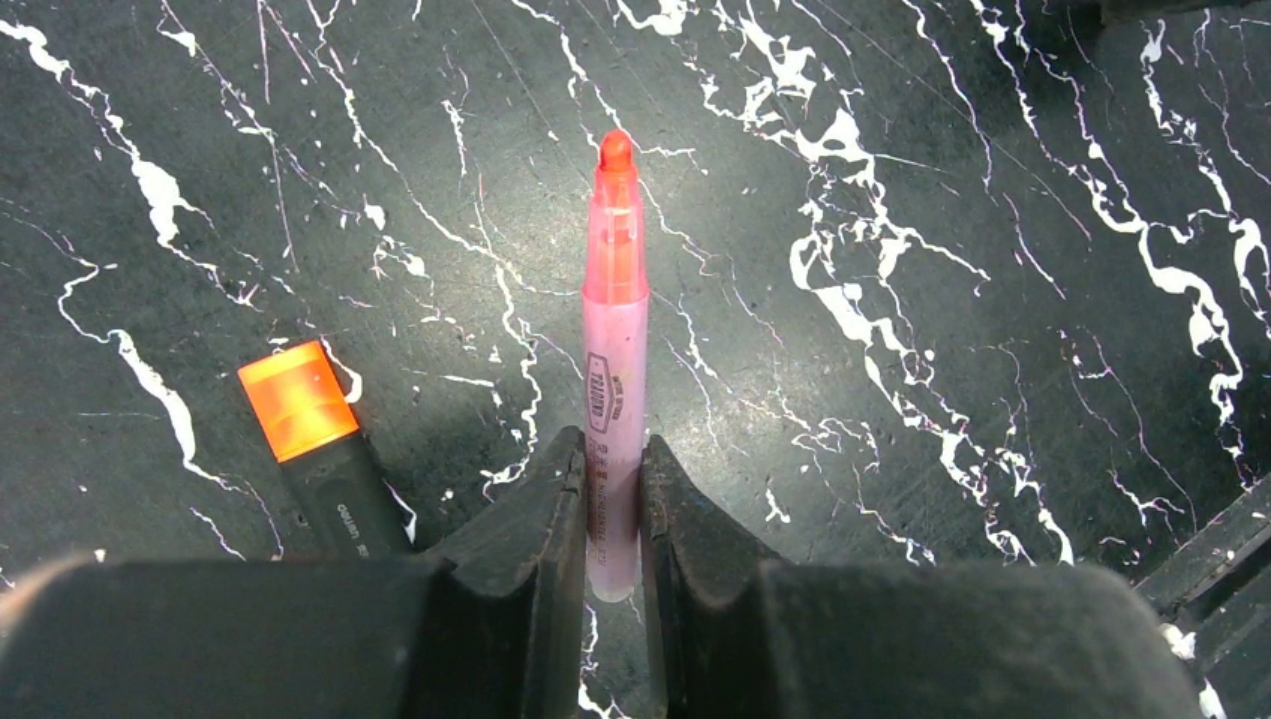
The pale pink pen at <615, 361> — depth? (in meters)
I'd say 0.110 m.
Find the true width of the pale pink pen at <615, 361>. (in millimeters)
Something like 10 mm.
